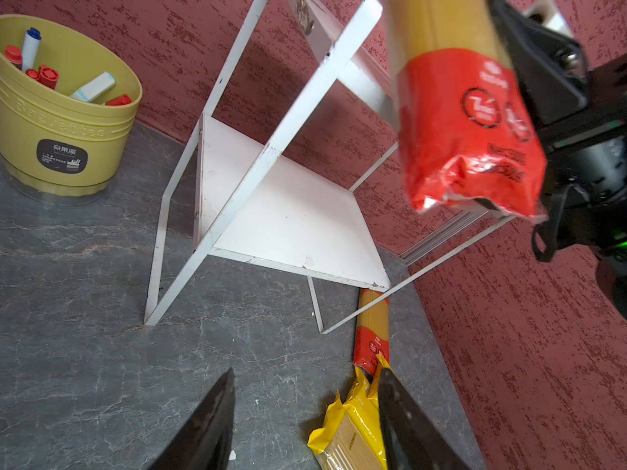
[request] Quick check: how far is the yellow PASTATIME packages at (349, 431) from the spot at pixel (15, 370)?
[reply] 380 mm
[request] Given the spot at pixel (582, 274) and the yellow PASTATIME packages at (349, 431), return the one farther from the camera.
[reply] the spot at pixel (582, 274)
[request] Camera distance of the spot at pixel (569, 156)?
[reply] 180 mm
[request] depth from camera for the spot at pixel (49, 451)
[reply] 214 mm
